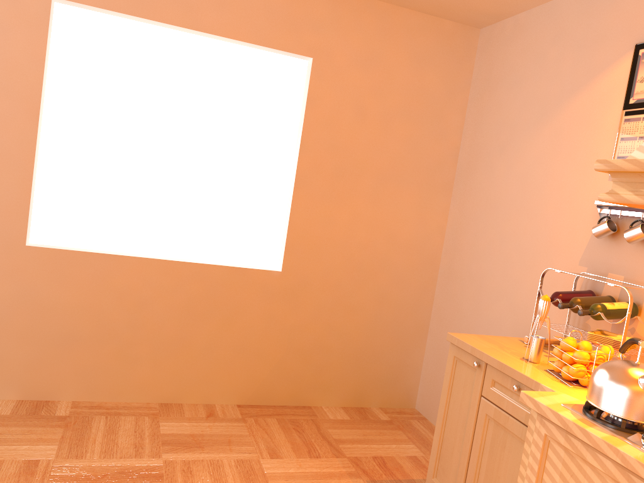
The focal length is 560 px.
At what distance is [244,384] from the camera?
11.9 feet

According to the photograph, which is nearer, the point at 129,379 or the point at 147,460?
the point at 147,460

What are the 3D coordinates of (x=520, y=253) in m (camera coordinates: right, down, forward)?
(1.12, 0.07, 3.15)

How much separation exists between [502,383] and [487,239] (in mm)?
1378

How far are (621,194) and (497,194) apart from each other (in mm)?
1720

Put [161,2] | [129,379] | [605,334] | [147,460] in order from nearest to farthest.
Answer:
[605,334] → [147,460] → [161,2] → [129,379]

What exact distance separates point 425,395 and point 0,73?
10.8ft

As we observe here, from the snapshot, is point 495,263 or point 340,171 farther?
point 340,171

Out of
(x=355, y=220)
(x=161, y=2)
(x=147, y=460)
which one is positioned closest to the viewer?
(x=147, y=460)

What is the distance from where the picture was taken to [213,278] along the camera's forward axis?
3465 millimetres

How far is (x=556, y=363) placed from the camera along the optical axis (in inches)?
85.2

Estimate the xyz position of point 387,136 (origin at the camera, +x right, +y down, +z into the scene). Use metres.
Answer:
(0.44, -0.70, 3.70)

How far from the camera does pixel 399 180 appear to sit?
12.4 ft

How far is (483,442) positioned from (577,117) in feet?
5.54

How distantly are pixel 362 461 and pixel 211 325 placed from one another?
4.01 ft

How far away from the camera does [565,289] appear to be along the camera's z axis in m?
2.79

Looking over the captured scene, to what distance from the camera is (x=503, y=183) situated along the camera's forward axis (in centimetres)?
337

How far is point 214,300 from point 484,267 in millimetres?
1690

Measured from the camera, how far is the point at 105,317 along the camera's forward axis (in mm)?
3298

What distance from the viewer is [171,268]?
11.1 ft

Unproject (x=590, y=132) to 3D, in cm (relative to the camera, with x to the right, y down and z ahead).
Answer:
(133, -54, 276)

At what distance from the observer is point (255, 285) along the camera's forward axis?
3554 mm
